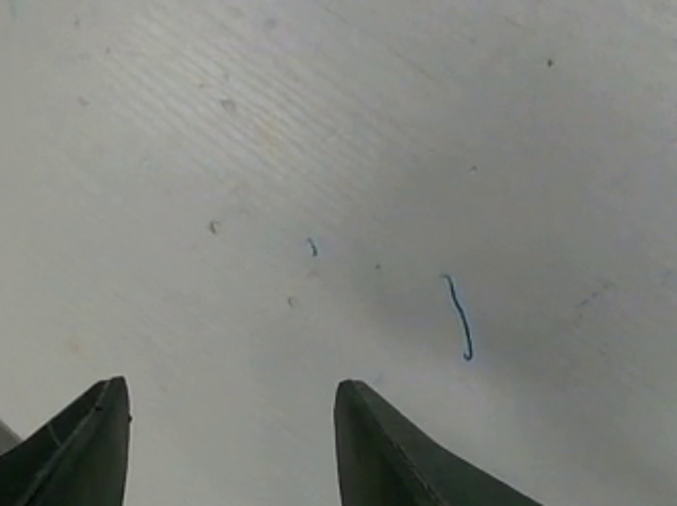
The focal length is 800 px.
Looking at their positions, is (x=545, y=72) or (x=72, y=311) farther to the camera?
(x=72, y=311)

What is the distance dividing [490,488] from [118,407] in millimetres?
66

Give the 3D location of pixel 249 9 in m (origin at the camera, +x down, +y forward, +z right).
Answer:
(-0.066, 0.220, -0.025)

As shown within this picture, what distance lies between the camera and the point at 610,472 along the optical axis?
21.3 cm

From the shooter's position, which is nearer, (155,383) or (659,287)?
(659,287)

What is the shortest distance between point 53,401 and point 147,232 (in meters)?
0.077

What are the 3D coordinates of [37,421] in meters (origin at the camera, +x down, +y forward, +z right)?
(0.061, 0.276, -0.109)

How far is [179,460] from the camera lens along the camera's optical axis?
258mm

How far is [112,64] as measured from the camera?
237 millimetres

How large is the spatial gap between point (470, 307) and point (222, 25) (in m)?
0.103

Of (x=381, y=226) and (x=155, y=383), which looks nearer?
(x=381, y=226)

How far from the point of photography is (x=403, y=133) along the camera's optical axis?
213 mm

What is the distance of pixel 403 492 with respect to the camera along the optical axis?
0.091 m

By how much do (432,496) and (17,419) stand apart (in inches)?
9.12

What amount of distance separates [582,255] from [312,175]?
73 mm

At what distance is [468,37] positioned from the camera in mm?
204

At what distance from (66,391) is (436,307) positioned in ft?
0.442

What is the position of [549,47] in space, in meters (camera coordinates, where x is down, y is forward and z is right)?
(-0.048, 0.198, 0.049)

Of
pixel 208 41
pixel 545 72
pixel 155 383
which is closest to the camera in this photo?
pixel 545 72

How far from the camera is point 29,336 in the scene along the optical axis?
269 millimetres

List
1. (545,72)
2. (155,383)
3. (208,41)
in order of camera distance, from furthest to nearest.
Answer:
(155,383) → (208,41) → (545,72)

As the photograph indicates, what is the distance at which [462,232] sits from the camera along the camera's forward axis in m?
0.213

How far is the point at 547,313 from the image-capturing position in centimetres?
21.1
